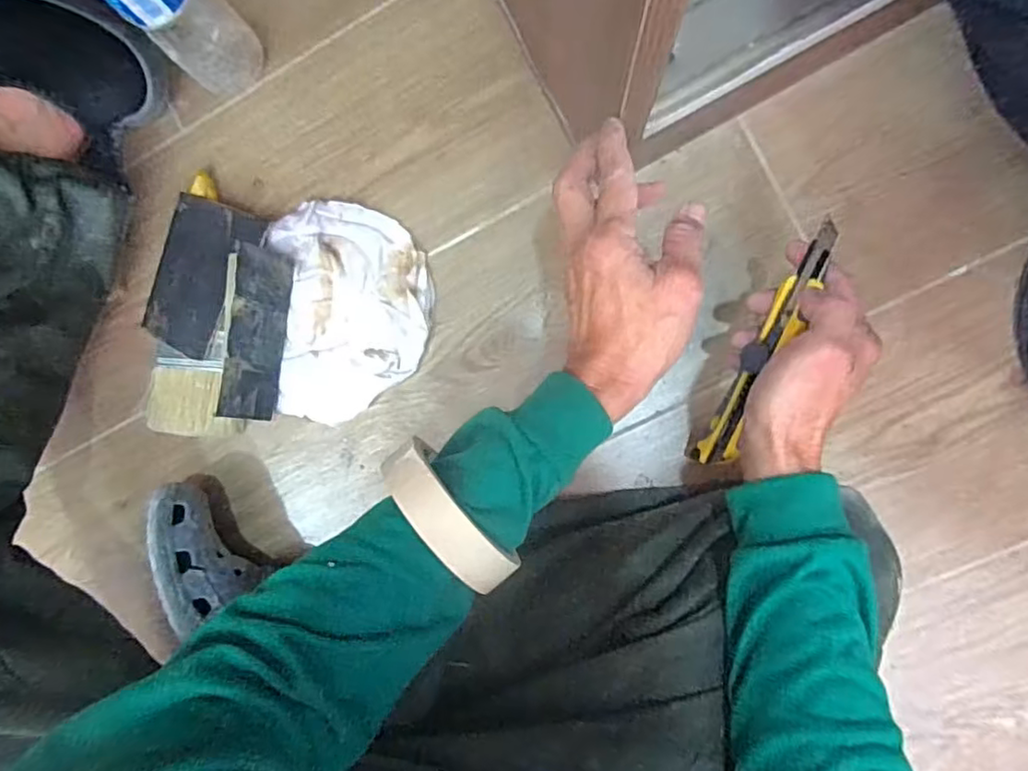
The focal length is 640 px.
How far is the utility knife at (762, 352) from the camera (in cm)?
42.4
